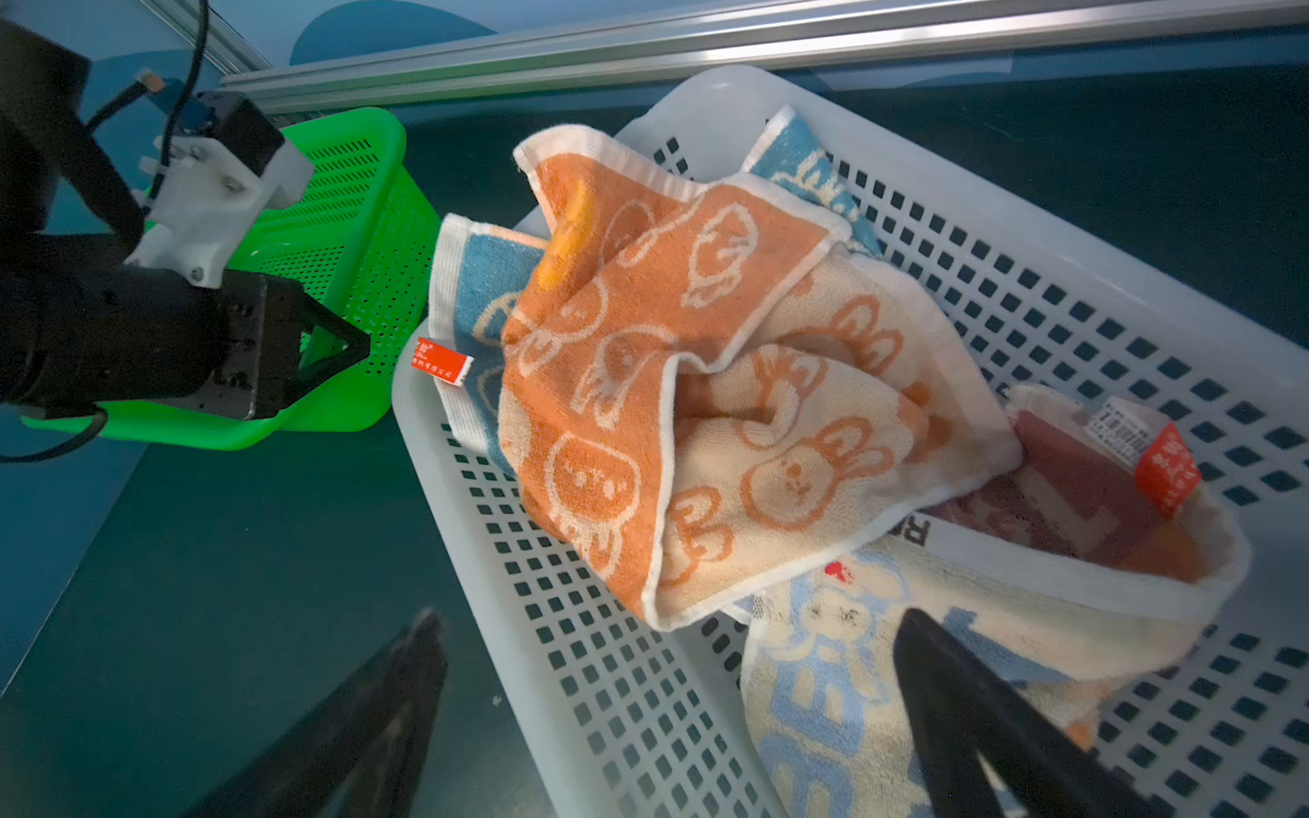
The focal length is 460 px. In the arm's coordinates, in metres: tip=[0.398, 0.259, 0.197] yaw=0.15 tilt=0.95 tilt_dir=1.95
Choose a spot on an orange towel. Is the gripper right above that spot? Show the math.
Orange towel: pixel (638, 339)
Going straight down, the gripper lands at: (747, 623)
Error right in the picture ≈ -0.037 m
Error up in the picture ≈ 0.124 m
Picture right, in the arm's axes = (cos(yaw), sin(yaw)) = (cos(0.15), sin(0.15)) = (0.989, 0.149)
Picture up, in the arm's axes = (-sin(yaw), cos(yaw)) = (-0.149, 0.989)
Move = error right * picture right + error up * picture up = -0.037 * (0.989, 0.149) + 0.124 * (-0.149, 0.989) = (-0.055, 0.117) m
Goal = tip + move = (0.398, 0.259) + (-0.055, 0.117) = (0.343, 0.376) m
Length of the move = sqrt((-0.055)^2 + 0.117^2) = 0.129 m
Lined up (within 0.02 m)? 0.129 >= 0.02, so no
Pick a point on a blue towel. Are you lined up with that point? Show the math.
Blue towel: pixel (483, 284)
Going straight down, the gripper lands at: (747, 623)
Error right in the picture ≈ -0.125 m
Error up in the picture ≈ 0.165 m
Picture right, in the arm's axes = (cos(yaw), sin(yaw)) = (cos(0.15), sin(0.15)) = (0.989, 0.149)
Picture up, in the arm's axes = (-sin(yaw), cos(yaw)) = (-0.149, 0.989)
Move = error right * picture right + error up * picture up = -0.125 * (0.989, 0.149) + 0.165 * (-0.149, 0.989) = (-0.148, 0.145) m
Goal = tip + move = (0.398, 0.259) + (-0.148, 0.145) = (0.250, 0.404) m
Length of the move = sqrt((-0.148)^2 + 0.145^2) = 0.207 m
Lined up (within 0.02 m)? 0.207 >= 0.02, so no
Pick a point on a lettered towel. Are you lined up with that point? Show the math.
Lettered towel: pixel (813, 708)
Going straight down, the gripper lands at: (747, 623)
Error right in the picture ≈ 0.025 m
Error up in the picture ≈ -0.034 m
Picture right, in the arm's axes = (cos(yaw), sin(yaw)) = (cos(0.15), sin(0.15)) = (0.989, 0.149)
Picture up, in the arm's axes = (-sin(yaw), cos(yaw)) = (-0.149, 0.989)
Move = error right * picture right + error up * picture up = 0.025 * (0.989, 0.149) + (-0.034) * (-0.149, 0.989) = (0.030, -0.030) m
Goal = tip + move = (0.398, 0.259) + (0.030, -0.030) = (0.428, 0.229) m
Length of the move = sqrt(0.030^2 + (-0.030)^2) = 0.042 m
Lined up (within 0.02 m)? 0.042 >= 0.02, so no
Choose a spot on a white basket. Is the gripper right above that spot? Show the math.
White basket: pixel (432, 467)
Going straight down, the gripper lands at: (747, 623)
Error right in the picture ≈ -0.139 m
Error up in the picture ≈ 0.068 m
Picture right, in the arm's axes = (cos(yaw), sin(yaw)) = (cos(0.15), sin(0.15)) = (0.989, 0.149)
Picture up, in the arm's axes = (-sin(yaw), cos(yaw)) = (-0.149, 0.989)
Move = error right * picture right + error up * picture up = -0.139 * (0.989, 0.149) + 0.068 * (-0.149, 0.989) = (-0.148, 0.047) m
Goal = tip + move = (0.398, 0.259) + (-0.148, 0.047) = (0.250, 0.306) m
Length of the move = sqrt((-0.148)^2 + 0.047^2) = 0.155 m
Lined up (within 0.02 m)? 0.155 >= 0.02, so no
